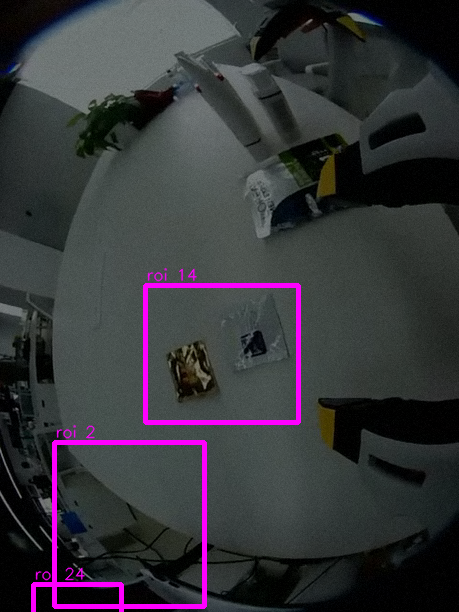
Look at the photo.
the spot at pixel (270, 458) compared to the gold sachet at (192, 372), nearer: the spot at pixel (270, 458)
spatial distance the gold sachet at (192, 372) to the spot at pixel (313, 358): 133 mm
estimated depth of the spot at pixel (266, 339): 182 mm
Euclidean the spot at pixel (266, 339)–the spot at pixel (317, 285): 68 mm
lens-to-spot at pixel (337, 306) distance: 156 mm
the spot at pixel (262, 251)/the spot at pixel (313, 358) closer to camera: the spot at pixel (313, 358)
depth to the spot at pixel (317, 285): 167 mm
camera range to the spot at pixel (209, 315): 220 mm
